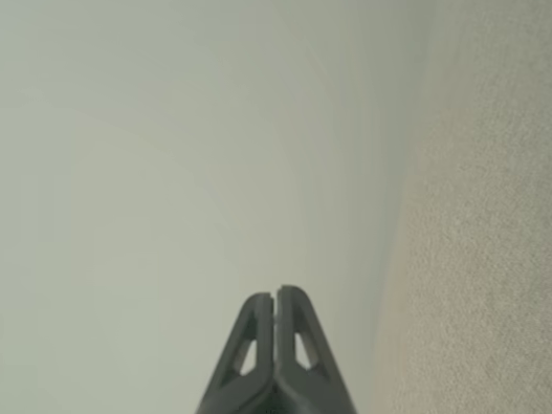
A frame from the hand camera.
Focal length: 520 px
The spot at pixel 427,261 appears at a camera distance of 349 mm.
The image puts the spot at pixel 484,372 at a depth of 264 mm.
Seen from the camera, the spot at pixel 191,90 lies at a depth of 530 mm.
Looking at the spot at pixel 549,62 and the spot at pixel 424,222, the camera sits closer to the spot at pixel 549,62.
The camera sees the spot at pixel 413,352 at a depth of 371 mm.
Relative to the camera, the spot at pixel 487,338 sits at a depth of 262 mm.
